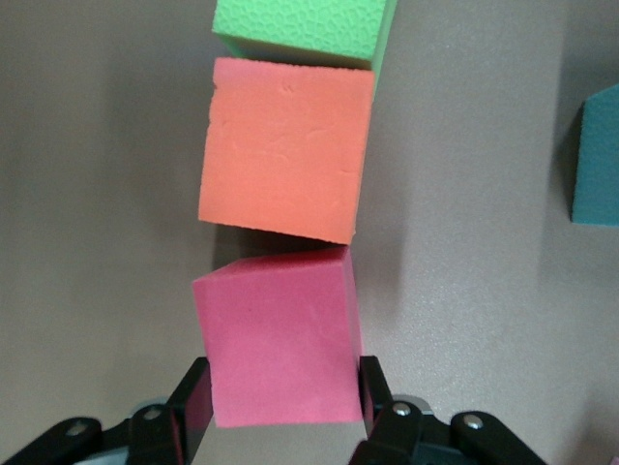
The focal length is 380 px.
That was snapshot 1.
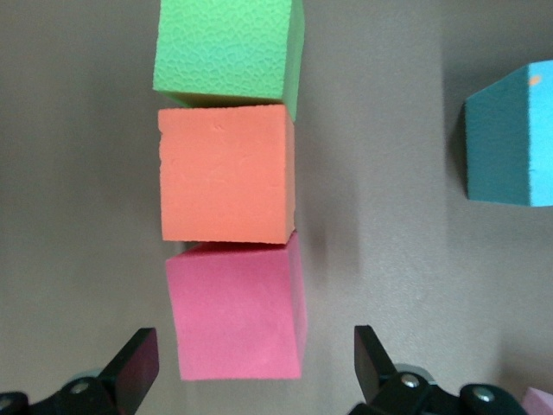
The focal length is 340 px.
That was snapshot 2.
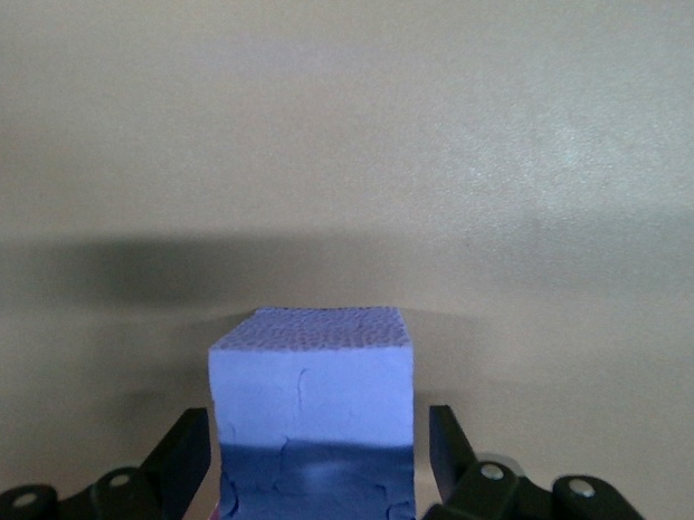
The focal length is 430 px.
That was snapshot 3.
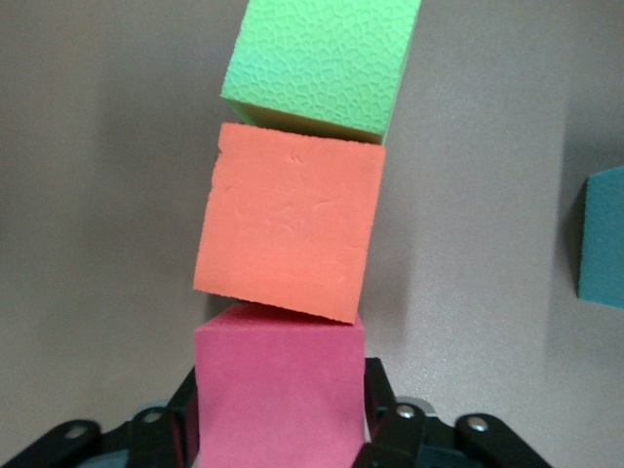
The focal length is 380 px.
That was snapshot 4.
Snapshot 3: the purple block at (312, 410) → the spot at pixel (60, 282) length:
0.134 meters.
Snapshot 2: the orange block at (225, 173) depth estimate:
0.150 meters.
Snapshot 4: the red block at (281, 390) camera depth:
0.127 meters.
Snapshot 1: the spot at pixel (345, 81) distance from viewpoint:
0.131 meters.
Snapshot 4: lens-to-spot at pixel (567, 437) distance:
0.173 meters.
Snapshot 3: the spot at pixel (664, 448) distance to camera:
0.178 meters.
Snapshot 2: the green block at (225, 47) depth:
0.147 meters.
